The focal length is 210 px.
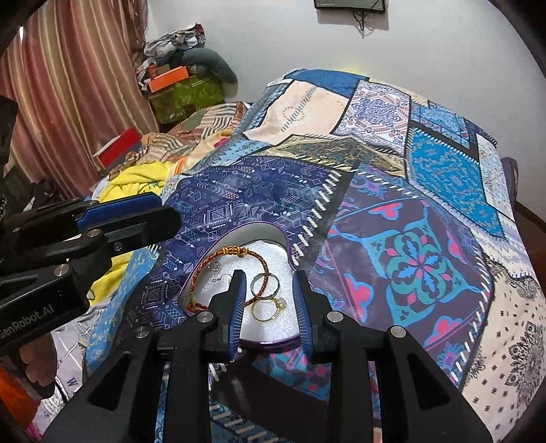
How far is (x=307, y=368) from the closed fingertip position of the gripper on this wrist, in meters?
0.077

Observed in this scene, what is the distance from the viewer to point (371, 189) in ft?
0.660

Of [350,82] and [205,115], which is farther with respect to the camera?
[205,115]

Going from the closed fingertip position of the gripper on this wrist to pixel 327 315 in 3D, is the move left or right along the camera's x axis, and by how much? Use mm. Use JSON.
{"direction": "right", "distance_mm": 24}

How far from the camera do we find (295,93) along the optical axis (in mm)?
479

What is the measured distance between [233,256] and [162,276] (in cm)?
8.3

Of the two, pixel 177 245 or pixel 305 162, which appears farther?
pixel 305 162

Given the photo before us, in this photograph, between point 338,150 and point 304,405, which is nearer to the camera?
point 304,405

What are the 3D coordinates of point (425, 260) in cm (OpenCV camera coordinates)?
(14.4, 3.2, 14.9)

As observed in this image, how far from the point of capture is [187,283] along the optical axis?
0.150 m

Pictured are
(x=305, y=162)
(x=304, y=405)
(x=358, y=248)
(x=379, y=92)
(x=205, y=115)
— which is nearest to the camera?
(x=304, y=405)

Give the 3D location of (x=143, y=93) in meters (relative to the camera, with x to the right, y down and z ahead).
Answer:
(-0.979, -1.051, 1.224)

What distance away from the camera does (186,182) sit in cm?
27.6

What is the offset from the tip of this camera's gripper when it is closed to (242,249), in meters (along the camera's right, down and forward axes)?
(-0.020, -0.017, 0.041)

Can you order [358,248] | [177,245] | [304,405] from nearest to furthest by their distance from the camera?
[304,405] → [358,248] → [177,245]

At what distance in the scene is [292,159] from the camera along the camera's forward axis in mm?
252

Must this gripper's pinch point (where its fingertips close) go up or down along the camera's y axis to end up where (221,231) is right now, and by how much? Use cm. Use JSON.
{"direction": "up", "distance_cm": 3.0}

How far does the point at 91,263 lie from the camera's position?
63 mm

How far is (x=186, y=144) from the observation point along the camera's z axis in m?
0.803

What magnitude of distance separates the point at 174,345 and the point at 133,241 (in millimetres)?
54

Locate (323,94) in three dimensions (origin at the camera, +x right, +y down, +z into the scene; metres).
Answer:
(0.157, -0.360, 0.483)

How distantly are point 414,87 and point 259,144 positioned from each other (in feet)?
3.911

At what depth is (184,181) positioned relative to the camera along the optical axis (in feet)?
0.916

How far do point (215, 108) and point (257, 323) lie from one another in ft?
3.544

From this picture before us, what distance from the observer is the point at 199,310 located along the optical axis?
143 millimetres

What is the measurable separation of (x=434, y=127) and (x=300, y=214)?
504mm

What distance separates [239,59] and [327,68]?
669mm
